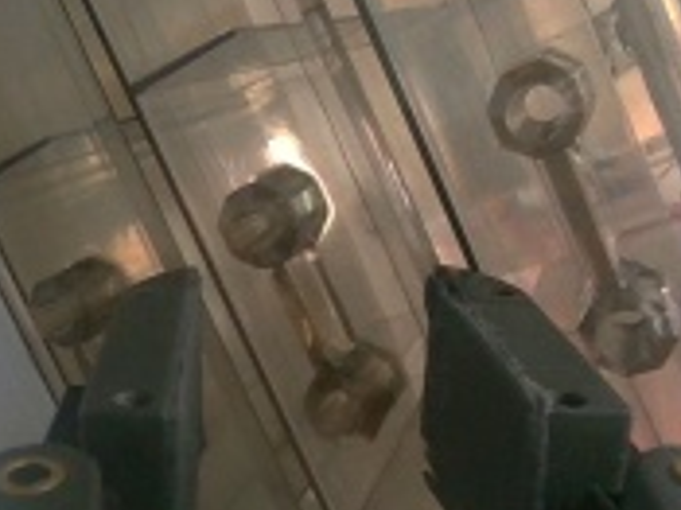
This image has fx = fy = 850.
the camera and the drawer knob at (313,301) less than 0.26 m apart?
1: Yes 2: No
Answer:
1
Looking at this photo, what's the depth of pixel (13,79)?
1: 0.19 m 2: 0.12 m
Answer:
2
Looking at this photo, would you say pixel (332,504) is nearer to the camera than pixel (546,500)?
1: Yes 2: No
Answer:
2
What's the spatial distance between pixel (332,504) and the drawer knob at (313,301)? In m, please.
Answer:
0.03 m
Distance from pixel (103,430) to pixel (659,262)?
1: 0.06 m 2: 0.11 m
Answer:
1
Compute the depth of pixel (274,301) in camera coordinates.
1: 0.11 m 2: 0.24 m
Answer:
1
